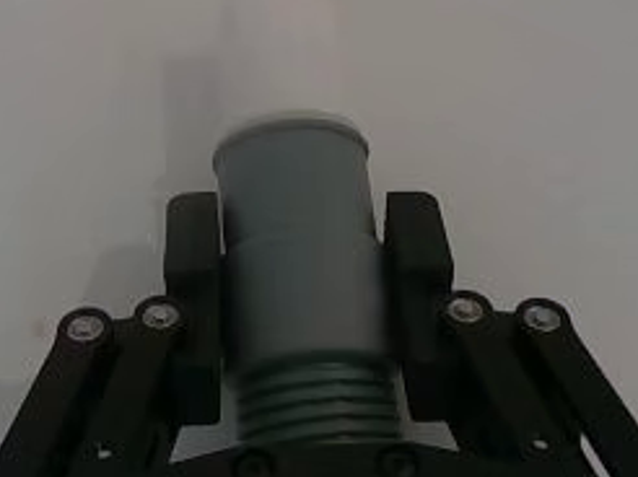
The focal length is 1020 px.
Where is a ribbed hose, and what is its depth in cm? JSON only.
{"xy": [296, 400], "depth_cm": 13.7}
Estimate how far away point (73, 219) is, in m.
0.189
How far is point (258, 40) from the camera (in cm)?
16.9
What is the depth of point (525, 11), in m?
0.193
